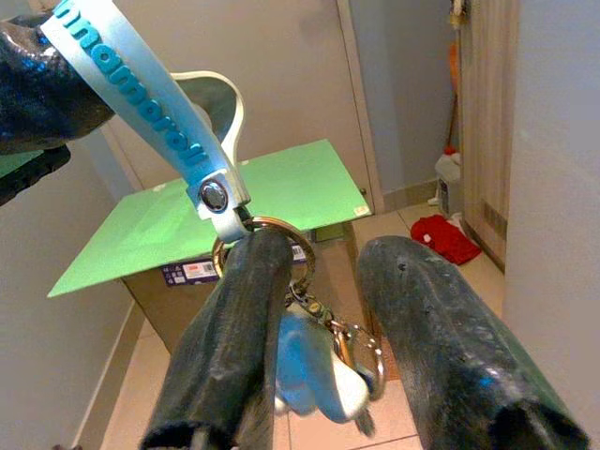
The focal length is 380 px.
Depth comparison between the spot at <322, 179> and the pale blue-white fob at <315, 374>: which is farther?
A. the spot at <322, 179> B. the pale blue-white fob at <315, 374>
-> A.
